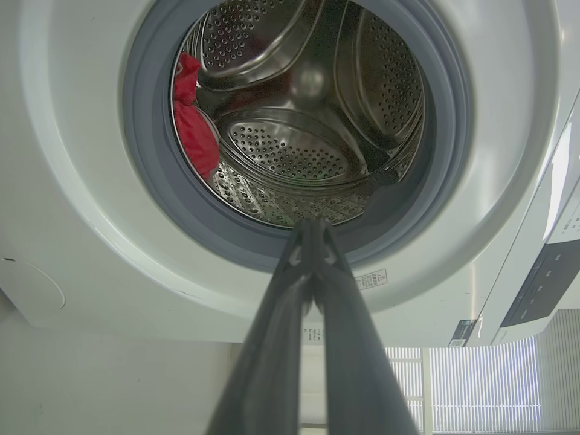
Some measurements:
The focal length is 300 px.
Tell me the distance between the camera and the clothes at [194, 129].
Approx. 436 mm

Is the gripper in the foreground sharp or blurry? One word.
Blurry

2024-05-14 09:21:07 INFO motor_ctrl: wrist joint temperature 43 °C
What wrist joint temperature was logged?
43 °C

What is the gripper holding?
Nothing

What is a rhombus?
A rhombus is a four-sided flat shape whose sides are all the same length.

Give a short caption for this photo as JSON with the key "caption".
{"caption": "A gripper in front of an open front-loading washing machine with a red cloth item inside"}

